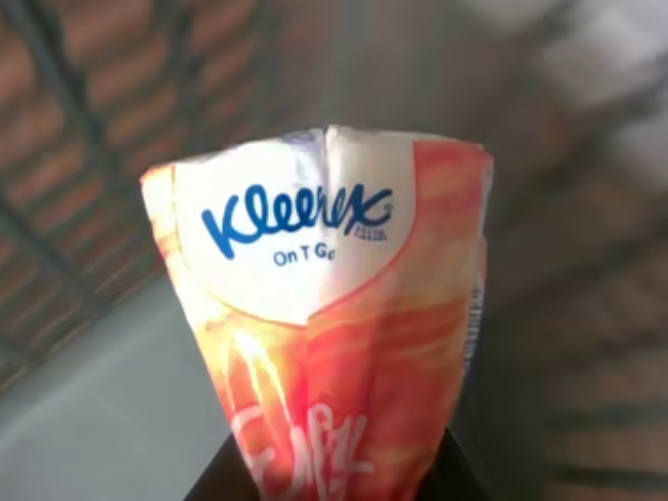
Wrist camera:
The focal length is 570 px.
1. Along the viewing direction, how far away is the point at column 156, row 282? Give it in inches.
Around 13 in.
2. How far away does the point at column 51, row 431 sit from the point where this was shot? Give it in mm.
That's 300 mm.
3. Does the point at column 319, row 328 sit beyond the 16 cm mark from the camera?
No.
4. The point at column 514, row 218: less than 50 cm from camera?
Yes.
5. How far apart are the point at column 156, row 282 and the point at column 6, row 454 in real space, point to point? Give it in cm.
Roughly 12 cm.
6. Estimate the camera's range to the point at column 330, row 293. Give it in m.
0.07 m from the camera.
